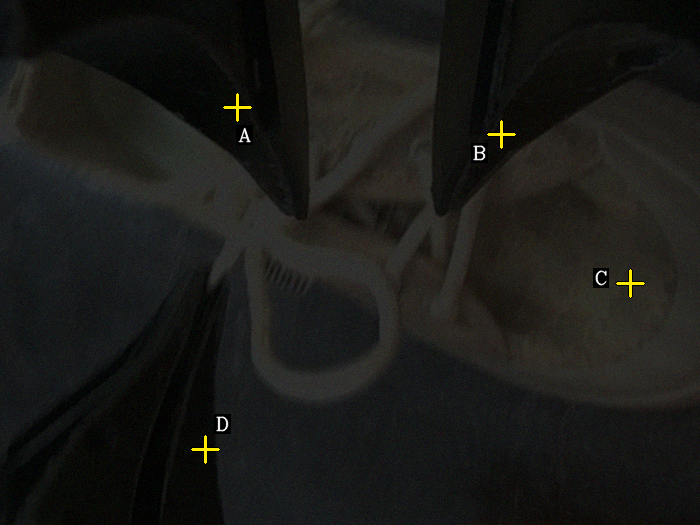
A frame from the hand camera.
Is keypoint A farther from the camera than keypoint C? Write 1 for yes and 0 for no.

0

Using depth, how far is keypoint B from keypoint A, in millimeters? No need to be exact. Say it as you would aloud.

thirty-six millimetres

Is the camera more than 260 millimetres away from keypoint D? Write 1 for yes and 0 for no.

0

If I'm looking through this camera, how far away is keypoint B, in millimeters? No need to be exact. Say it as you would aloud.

one hundred two millimetres

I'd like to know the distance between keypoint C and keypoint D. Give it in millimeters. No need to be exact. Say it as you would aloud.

one hundred twenty-one millimetres

